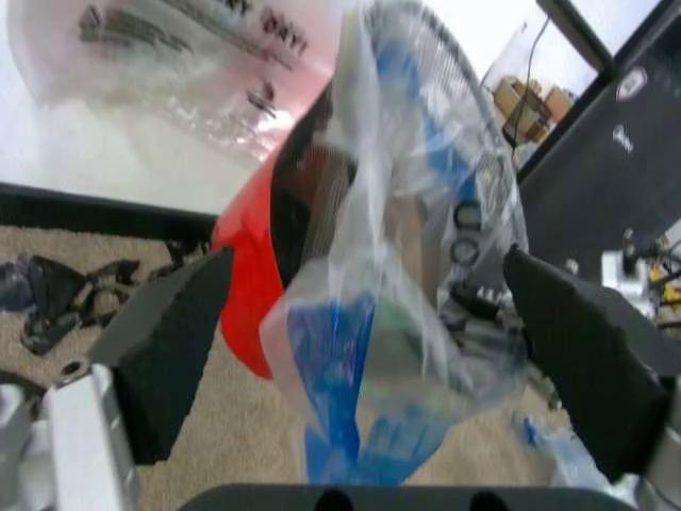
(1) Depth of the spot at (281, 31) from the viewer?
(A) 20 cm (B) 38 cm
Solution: (B)
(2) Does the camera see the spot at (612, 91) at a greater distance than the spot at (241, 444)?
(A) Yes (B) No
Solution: (A)
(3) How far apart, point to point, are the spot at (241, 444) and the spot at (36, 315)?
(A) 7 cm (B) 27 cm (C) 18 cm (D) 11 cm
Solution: (B)
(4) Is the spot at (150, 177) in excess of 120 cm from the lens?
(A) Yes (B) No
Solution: (B)
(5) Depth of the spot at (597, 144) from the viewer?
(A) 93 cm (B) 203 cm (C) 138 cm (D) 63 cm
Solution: (D)
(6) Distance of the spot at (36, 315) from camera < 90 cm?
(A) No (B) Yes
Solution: (B)
